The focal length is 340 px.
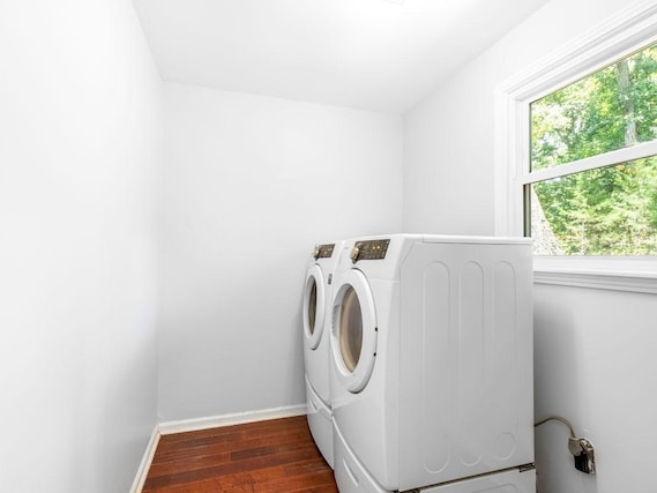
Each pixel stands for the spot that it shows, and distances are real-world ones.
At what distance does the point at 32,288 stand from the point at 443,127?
2.25m

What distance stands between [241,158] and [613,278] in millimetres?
2157

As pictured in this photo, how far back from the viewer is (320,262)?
6.76 feet

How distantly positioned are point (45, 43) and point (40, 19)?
1.9 inches

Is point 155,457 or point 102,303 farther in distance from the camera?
point 155,457

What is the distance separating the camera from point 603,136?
4.63 feet

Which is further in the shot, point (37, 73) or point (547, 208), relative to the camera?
point (547, 208)

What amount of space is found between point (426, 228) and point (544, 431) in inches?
53.9

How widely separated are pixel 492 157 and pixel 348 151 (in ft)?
3.67

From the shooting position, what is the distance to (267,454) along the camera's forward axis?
6.49ft

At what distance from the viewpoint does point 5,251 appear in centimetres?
69

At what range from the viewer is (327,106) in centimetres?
263

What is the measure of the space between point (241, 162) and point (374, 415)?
1853mm

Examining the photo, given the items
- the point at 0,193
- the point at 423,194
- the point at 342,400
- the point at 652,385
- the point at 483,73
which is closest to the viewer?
the point at 0,193

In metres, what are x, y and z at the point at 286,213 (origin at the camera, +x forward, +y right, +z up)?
(2.50, -0.30, 0.24)

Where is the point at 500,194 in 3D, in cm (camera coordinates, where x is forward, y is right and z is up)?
(181, 92, 28)

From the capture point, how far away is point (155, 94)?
2.08 meters

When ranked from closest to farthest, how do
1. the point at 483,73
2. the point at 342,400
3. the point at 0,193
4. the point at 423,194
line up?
the point at 0,193, the point at 342,400, the point at 483,73, the point at 423,194

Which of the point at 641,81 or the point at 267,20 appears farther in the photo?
the point at 267,20

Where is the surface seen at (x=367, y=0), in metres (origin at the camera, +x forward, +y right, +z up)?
(1.54, 0.18, 1.10)

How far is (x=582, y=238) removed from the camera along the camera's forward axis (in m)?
1.48

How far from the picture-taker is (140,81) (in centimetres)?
173

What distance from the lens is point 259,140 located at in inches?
96.8
